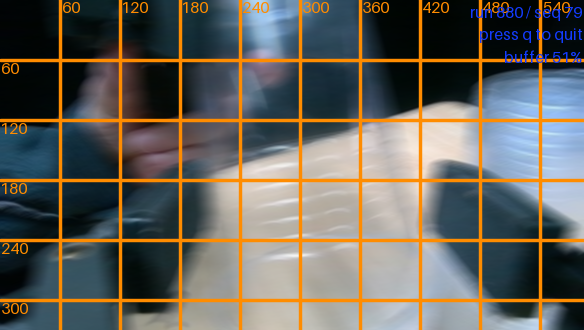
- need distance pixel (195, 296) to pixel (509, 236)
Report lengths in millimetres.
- 283 millimeters
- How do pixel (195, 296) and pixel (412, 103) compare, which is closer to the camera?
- pixel (195, 296)
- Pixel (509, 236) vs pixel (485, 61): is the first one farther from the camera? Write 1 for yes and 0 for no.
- 0
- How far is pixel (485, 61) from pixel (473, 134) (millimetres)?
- 1437 millimeters
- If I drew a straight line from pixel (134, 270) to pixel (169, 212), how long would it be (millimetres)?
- 15 millimeters
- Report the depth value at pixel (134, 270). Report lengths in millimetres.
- 68 millimeters
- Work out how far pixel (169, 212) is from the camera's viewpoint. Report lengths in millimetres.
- 74 millimeters
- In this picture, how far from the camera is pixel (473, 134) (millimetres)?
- 147 millimeters
